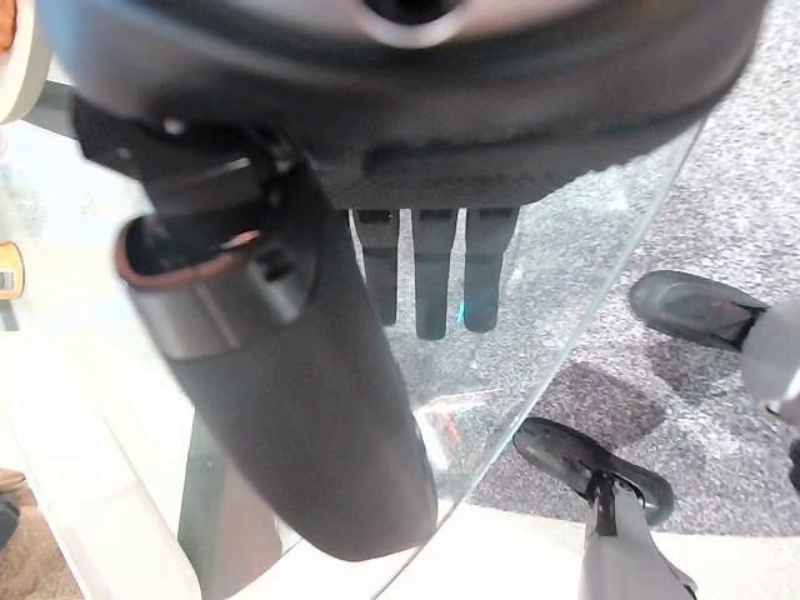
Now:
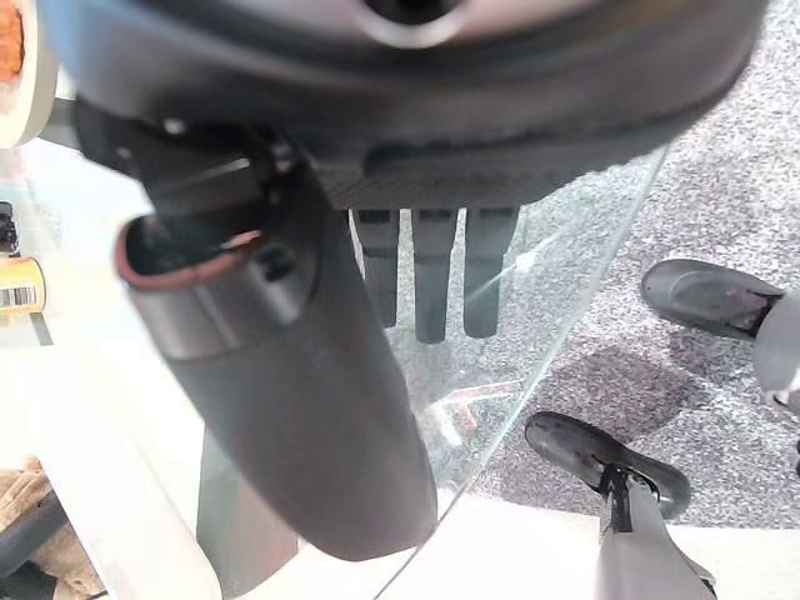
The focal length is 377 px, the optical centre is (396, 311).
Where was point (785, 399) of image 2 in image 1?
[777, 408]
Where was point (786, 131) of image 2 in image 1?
[771, 152]
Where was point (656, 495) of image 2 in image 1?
[642, 501]
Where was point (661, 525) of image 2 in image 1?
[646, 530]
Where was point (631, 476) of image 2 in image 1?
[618, 482]
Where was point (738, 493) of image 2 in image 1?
[719, 501]
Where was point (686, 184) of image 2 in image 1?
[676, 198]
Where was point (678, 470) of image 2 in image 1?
[662, 477]
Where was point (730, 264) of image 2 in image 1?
[715, 277]
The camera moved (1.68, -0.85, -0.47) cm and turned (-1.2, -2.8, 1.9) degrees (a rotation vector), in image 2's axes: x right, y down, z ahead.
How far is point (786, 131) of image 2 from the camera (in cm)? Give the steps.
Same point in image 1: (771, 152)
Lens distortion: too large to triangulate
Depth by eye ≈ 41.4 cm
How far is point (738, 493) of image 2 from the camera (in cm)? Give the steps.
Same point in image 1: (719, 501)
Lens distortion: small
Without the rotation = (719, 501) rotated by (1.2, 2.8, -1.9) degrees = (755, 488)
Parallax in x = 755 − 738 = 17 px
Pixels from centre = 755 − 396 = 359 px
Depth = (focal length × move right − pixels from centre × move ahead) / parallax = (377 × 1.68 − 359 × (-0.47)) / 17 = (633.36 − (-168.73)) / 17 = 802.09 / 17 = 47.2 cm
